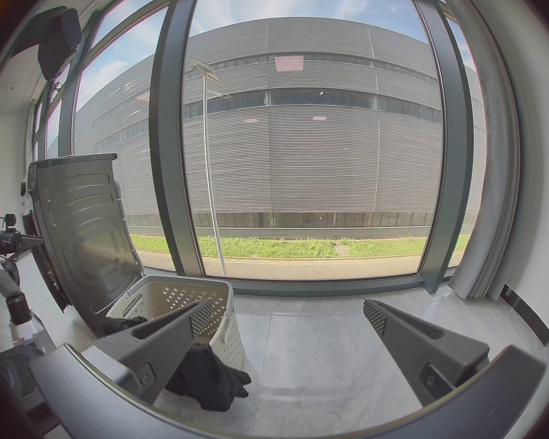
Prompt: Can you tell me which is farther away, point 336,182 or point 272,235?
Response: Point 272,235 lies farther out.

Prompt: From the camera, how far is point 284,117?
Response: I'd say 0.453 m.

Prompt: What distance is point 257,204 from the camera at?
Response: Approximately 0.541 m.

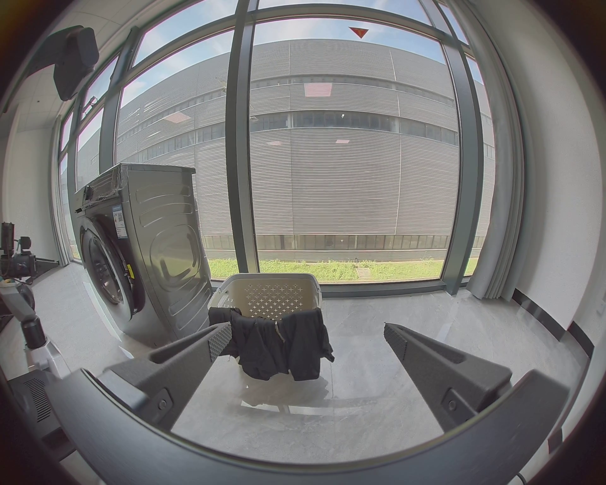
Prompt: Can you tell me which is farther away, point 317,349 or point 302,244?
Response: Point 302,244 lies farther out.

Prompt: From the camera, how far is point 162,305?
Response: I'd say 0.475 m.

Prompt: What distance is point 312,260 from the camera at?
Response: Approximately 1.042 m.

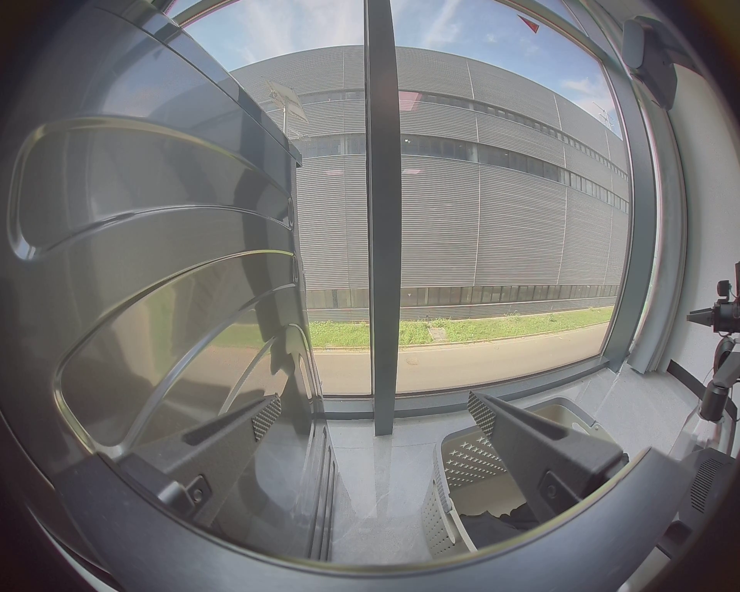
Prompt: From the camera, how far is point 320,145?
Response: I'd say 0.528 m.

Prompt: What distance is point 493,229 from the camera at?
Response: Approximately 0.662 m.

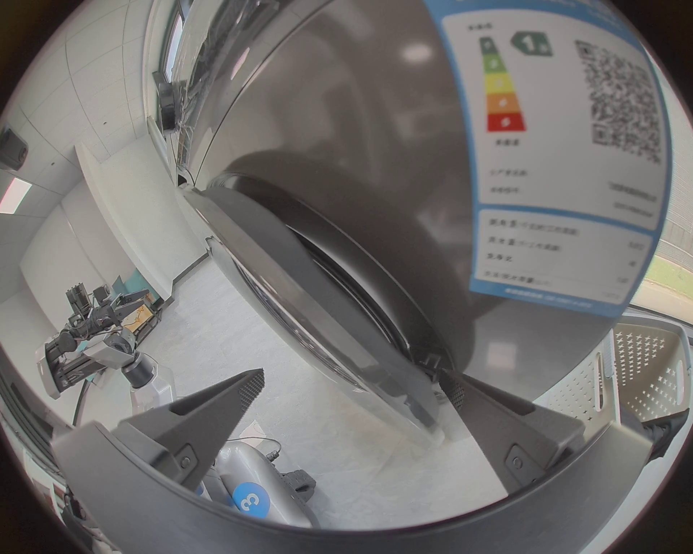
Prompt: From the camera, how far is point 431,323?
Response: I'd say 0.101 m.

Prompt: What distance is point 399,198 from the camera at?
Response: Approximately 0.063 m.

